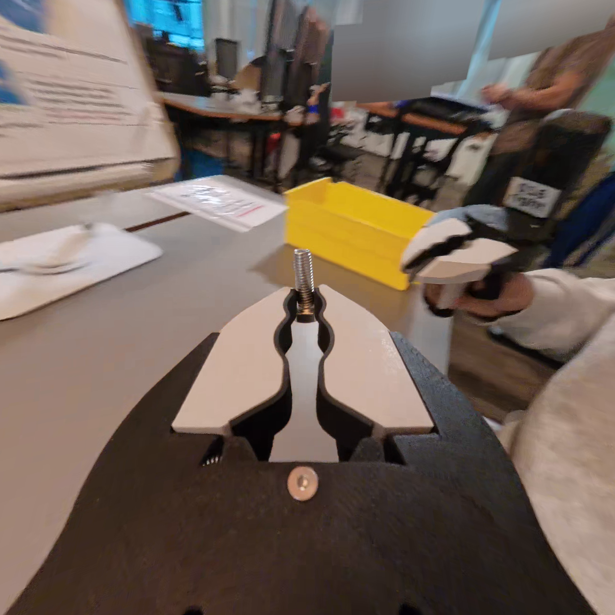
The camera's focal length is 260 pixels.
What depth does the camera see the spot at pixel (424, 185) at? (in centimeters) The spot at pixel (424, 185) sits about 263.9 centimeters away.
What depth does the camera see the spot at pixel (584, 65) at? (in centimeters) The spot at pixel (584, 65) sits about 136.0 centimeters away.
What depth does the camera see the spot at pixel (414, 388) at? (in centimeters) The spot at pixel (414, 388) sits about 7.3 centimeters away.
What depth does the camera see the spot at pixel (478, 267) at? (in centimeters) The spot at pixel (478, 267) sits about 20.2 centimeters away.
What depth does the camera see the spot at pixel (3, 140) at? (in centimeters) The spot at pixel (3, 140) sits about 23.5 centimeters away.
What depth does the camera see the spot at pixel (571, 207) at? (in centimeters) The spot at pixel (571, 207) sits about 212.3 centimeters away.
